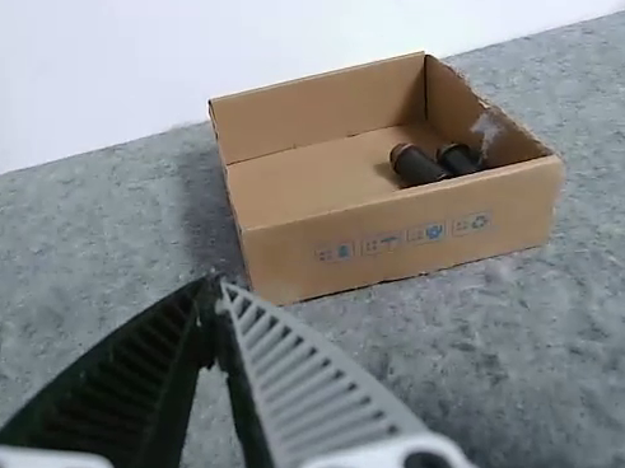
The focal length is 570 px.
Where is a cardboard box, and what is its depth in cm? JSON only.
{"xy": [326, 219], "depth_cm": 25.8}
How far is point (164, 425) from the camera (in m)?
0.09
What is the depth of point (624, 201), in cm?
30.4
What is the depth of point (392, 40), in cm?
47.4
